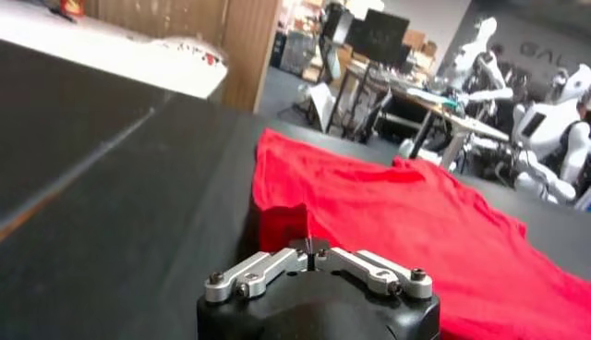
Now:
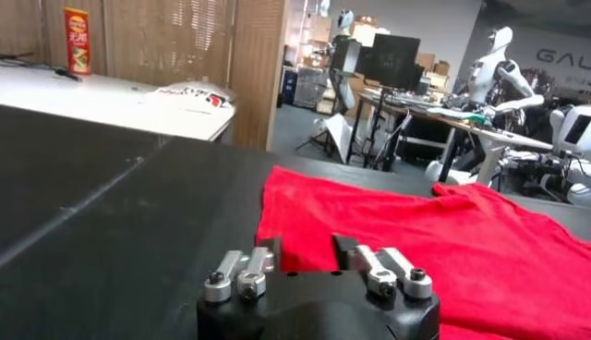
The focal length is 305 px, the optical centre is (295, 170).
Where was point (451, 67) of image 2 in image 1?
[438, 49]
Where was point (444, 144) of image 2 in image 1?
[420, 125]
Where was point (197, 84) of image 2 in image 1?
[192, 40]
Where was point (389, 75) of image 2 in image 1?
[376, 51]
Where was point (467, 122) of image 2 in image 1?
[440, 107]
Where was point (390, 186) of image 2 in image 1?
[359, 154]
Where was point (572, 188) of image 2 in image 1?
[519, 177]
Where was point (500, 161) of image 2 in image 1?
[465, 146]
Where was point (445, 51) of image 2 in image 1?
[435, 31]
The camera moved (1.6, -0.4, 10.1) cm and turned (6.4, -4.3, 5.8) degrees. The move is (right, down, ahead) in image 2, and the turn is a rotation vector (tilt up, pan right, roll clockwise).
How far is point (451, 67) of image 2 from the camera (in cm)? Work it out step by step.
In image 1: (438, 49)
Lens distortion: small
With the camera's turn undone = (438, 49) rotated by (-6.4, 4.3, -5.8) degrees = (449, 69)
Shift in x = 449 - 451 = -2 px, too small to triangulate
Depth by eye ~ 663.6 cm
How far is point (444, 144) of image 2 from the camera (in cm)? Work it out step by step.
In image 1: (420, 125)
Lens distortion: small
With the camera's turn undone = (420, 125) rotated by (-6.4, 4.3, -5.8) degrees = (442, 145)
Shift in x = 442 - 444 = -2 px, too small to triangulate
Depth by eye ~ 389.6 cm
